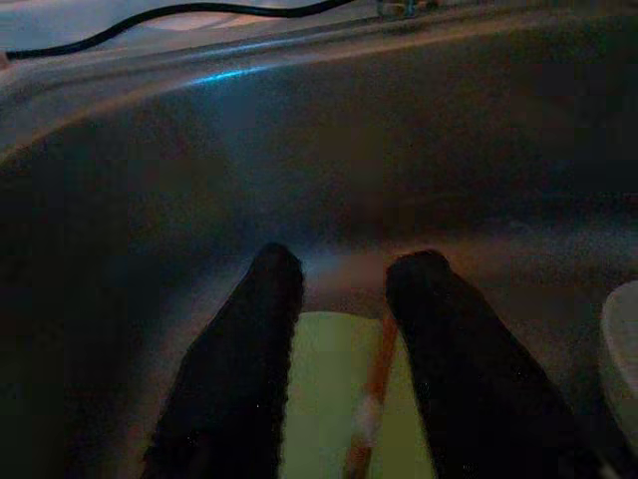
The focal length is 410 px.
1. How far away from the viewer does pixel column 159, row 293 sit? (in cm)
28.3 centimeters.
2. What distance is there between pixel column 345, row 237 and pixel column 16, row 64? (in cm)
27.1 centimeters.
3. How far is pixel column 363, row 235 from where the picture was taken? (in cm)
30.4 centimeters.
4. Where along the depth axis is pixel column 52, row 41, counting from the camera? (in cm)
29.8 centimeters.
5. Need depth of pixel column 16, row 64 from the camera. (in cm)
29.1 centimeters.
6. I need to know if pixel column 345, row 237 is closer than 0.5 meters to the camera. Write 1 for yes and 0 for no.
1
